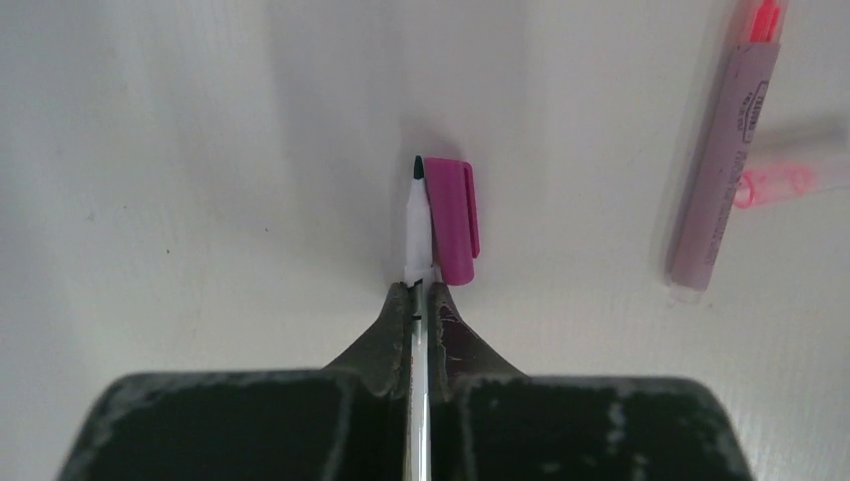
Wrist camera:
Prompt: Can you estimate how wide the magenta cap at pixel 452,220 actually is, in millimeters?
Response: Just about 14 millimeters.

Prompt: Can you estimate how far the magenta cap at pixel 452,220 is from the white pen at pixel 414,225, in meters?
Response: Close to 0.013 meters.

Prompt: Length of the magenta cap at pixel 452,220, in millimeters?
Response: Estimated 40 millimeters.

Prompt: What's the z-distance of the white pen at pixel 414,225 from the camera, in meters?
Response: 0.137 meters or so.

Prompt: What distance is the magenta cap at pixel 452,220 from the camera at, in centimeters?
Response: Around 13.3 centimeters.

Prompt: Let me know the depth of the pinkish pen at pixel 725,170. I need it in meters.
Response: 0.134 meters from the camera.

